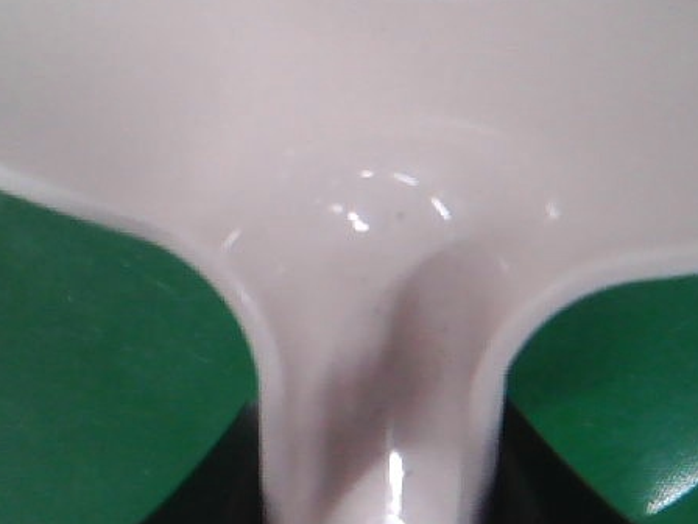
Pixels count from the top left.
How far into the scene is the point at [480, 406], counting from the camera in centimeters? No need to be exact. 10 cm
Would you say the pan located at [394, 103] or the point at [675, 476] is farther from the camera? the point at [675, 476]
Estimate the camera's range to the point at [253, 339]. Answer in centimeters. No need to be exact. 14 cm
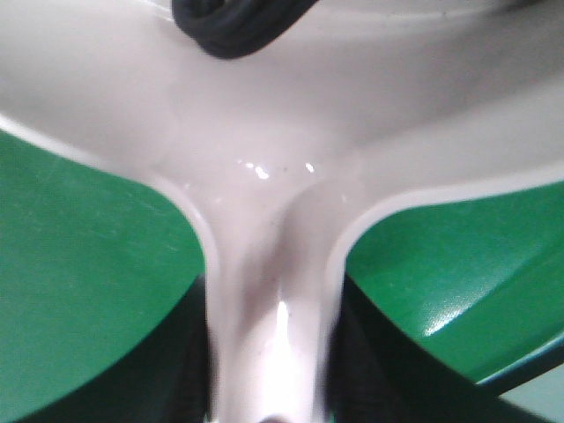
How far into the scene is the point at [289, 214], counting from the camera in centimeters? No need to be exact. 11 cm
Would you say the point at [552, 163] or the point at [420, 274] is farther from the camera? the point at [420, 274]
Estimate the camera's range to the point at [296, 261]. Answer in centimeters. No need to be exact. 11 cm
